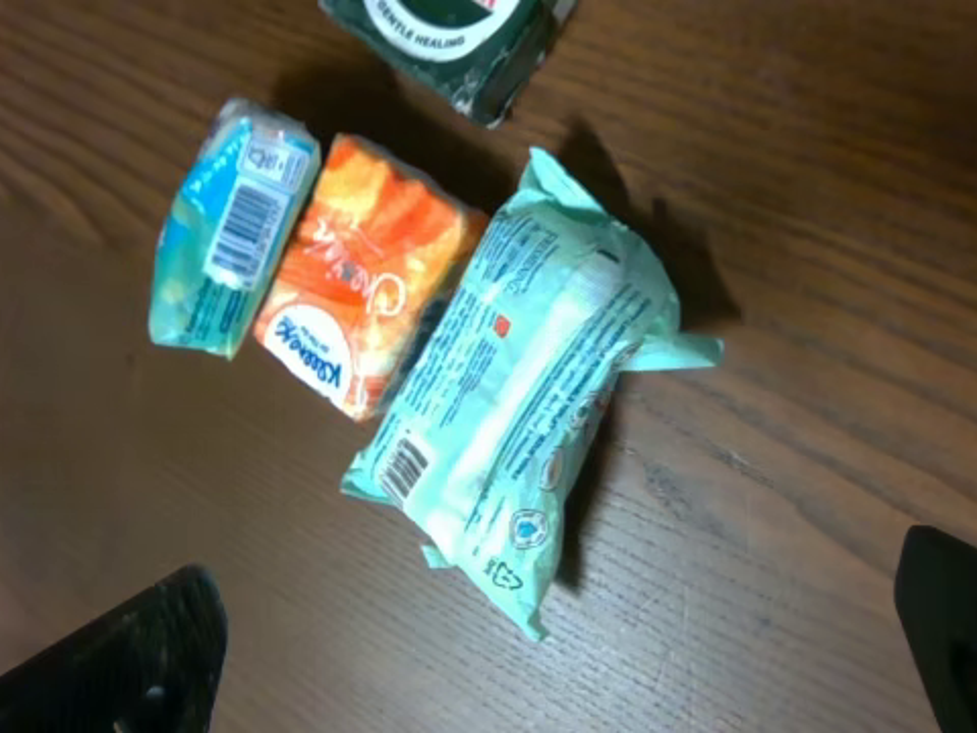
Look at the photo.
[request] Give the two-axis move, ignoring depth, that centers the gripper on the mint wipes pack near column 560, row 318.
[reply] right 0.2 inches, then up 0.4 inches
[request] How much more must the gripper move forward for its fingers to be level with the packet near column 245, row 190?
A) 3.4 inches
B) 6.9 inches
C) 4.9 inches
[reply] C
[request] Calculate the end-effector-frame translation, excluding approach, that aligns the gripper with the packet near column 245, row 190.
A) left 3.4 inches, then down 1.5 inches
B) right 3.4 inches, then up 1.5 inches
C) left 3.4 inches, then up 1.5 inches
D) right 3.4 inches, then down 1.5 inches
[reply] C
[request] In the direction the gripper is pointing, how far off is the mint wipes pack near column 560, row 318?
A) 1.6 inches
B) 2.4 inches
C) 3.5 inches
D) 5.2 inches
[reply] C
